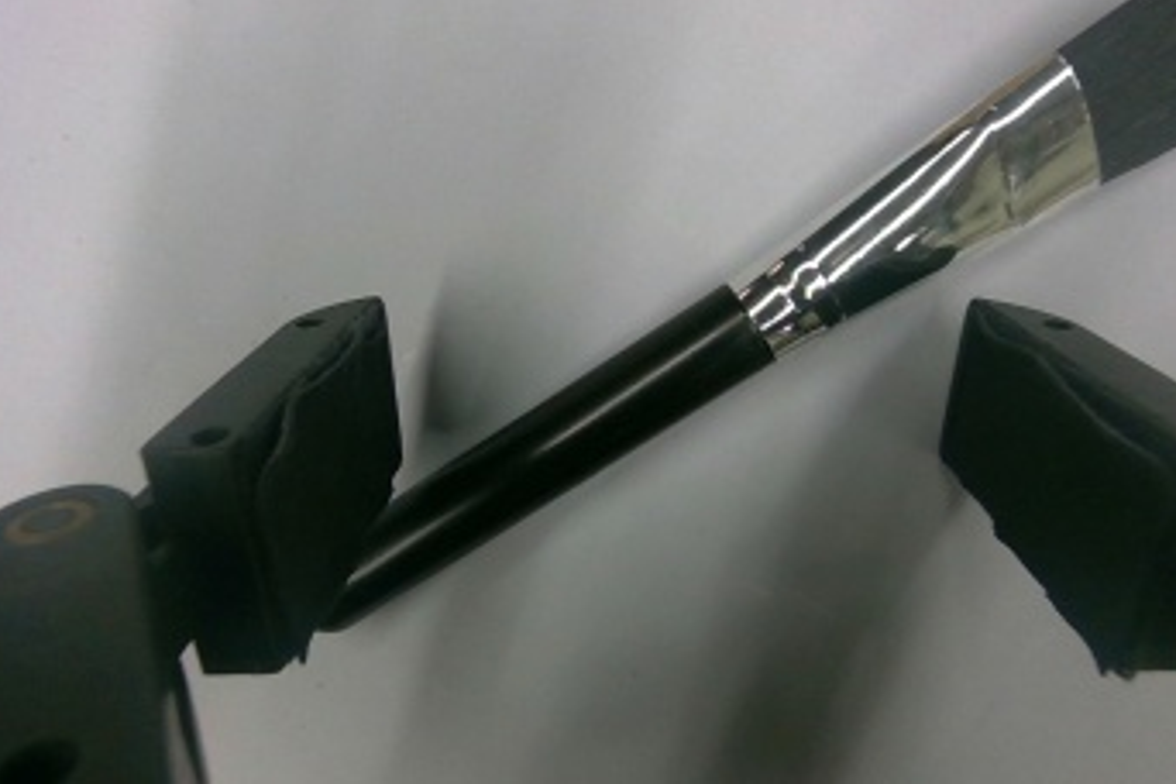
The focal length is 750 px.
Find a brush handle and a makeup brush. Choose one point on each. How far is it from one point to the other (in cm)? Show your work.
Brush handle: pixel (706, 349), depth ≈ 9.6 cm
Makeup brush: pixel (1136, 87), depth ≈ 8.8 cm
Gap in the image plane ≈ 5.9 cm
Depth gap = 9.6 − 8.8 = 0.8 cm
Straight-line distance = √(gap in the image plane² + depth gap²) = √(5.9² + 0.8²) = 6.0 cm
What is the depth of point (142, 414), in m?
0.117
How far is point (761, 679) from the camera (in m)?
0.116
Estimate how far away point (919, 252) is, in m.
0.095
